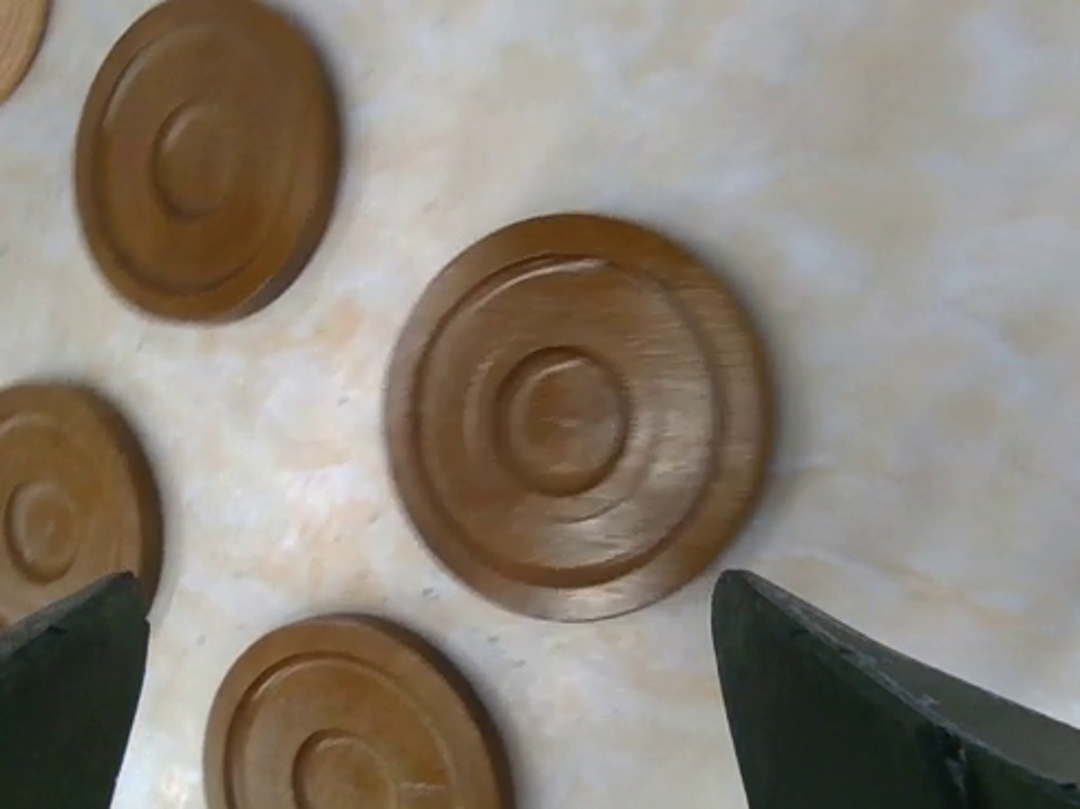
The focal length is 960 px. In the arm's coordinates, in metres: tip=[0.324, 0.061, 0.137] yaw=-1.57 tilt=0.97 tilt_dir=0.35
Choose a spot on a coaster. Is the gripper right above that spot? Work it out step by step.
Coaster: pixel (579, 387)
Going straight down, the gripper lands at: (629, 546)
Offset right in the picture ≈ -0.015 m
Offset up in the picture ≈ 0.042 m
Picture right, in the arm's axes = (cos(yaw), sin(yaw)) = (cos(-1.57), sin(-1.57)) = (0.001, -1.000)
Picture up, in the arm's axes = (-sin(yaw), cos(yaw)) = (1.000, 0.001)
Move = offset right · picture right + offset up · picture up = -0.015 · (0.001, -1.000) + 0.042 · (1.000, 0.001) = (0.042, 0.015) m
Goal = tip + move = (0.324, 0.061) + (0.042, 0.015) = (0.366, 0.076) m
Length of the move = √(0.042² + 0.015²) = 0.045 m
Lined up (within 0.02 m)? 0.045 ≥ 0.02, so no
